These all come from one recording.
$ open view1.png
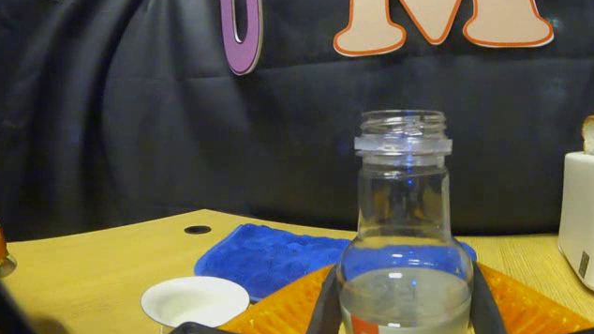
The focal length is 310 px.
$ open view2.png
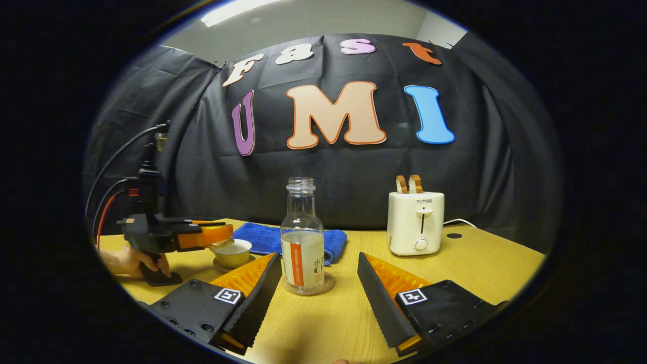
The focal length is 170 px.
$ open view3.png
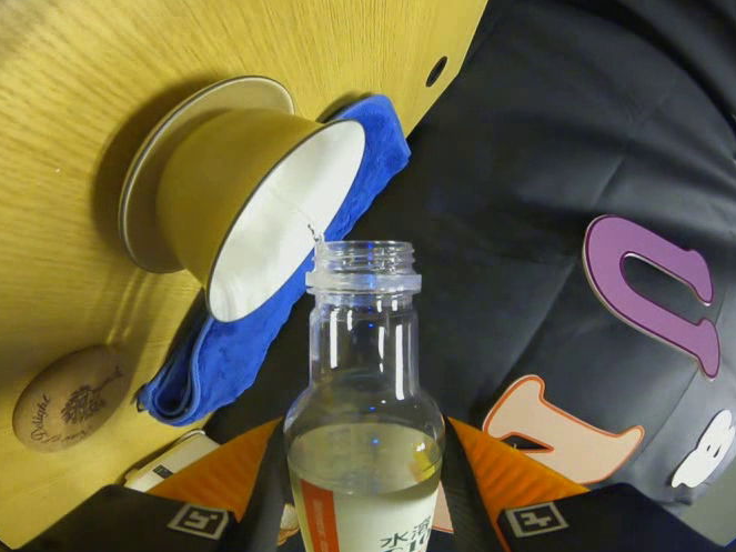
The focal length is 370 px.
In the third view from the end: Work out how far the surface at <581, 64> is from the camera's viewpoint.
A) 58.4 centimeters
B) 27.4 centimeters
B
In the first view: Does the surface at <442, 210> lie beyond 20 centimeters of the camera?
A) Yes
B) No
B
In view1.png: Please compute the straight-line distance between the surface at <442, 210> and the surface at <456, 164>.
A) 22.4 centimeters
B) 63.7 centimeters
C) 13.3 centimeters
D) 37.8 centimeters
D
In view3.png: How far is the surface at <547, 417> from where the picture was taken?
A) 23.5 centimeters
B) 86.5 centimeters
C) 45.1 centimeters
C
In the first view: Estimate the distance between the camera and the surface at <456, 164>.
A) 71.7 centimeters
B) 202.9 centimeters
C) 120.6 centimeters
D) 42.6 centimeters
D
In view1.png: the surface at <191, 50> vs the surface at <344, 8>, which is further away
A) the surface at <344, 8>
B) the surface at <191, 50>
B
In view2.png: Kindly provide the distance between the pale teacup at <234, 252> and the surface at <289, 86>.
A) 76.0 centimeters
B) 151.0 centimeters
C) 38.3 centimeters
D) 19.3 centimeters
A
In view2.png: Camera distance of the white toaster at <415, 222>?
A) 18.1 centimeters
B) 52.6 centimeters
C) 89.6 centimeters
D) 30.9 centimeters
D
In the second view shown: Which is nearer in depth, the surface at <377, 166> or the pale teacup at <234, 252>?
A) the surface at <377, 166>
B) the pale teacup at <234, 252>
B
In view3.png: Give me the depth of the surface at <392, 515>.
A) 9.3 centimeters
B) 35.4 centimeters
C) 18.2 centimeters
A
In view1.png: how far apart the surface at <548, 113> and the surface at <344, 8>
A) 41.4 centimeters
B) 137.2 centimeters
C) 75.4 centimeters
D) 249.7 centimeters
A
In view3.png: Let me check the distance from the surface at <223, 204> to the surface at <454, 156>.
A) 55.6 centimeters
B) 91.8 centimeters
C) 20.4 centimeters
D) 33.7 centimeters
A
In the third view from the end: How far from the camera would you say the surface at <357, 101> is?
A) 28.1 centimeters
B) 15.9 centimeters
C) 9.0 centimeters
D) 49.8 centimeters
D
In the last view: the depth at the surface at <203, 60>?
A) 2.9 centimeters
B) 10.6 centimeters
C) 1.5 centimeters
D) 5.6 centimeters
B
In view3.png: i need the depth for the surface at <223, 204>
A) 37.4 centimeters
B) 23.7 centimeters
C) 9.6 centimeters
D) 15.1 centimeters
C
